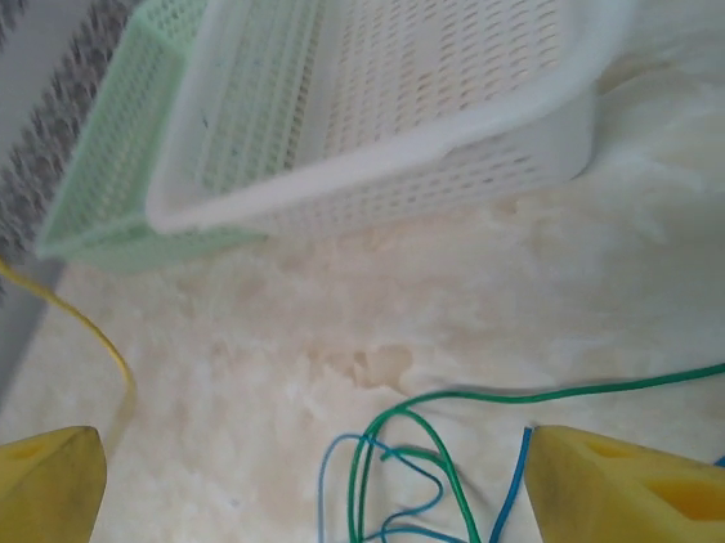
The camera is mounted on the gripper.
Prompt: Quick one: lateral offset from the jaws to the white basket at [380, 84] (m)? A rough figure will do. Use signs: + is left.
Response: -0.05

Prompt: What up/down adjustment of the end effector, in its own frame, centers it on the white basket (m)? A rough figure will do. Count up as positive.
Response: +0.03

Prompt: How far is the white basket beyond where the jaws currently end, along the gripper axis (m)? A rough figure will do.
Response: 0.32

